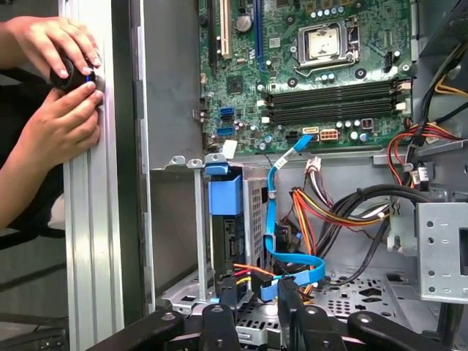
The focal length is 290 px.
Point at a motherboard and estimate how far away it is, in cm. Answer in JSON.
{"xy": [293, 69], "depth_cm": 34.8}
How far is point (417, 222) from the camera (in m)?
0.182
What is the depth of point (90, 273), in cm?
48.2
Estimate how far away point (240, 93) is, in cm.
37.1
